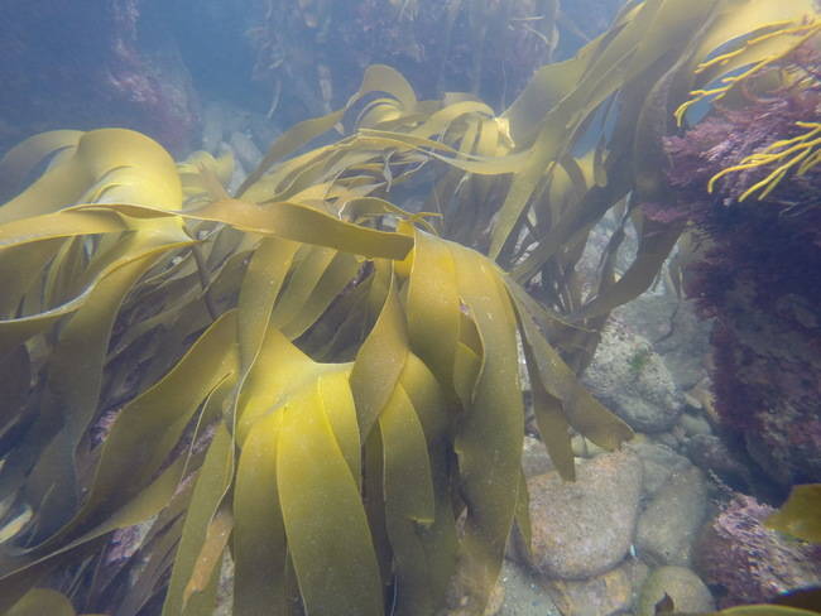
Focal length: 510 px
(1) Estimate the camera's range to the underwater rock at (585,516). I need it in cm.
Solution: 77.1 cm
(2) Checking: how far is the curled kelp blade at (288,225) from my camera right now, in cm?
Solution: 55.8 cm
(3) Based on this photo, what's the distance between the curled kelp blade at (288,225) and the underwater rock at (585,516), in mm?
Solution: 610 mm
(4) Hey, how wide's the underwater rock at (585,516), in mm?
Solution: 181 mm
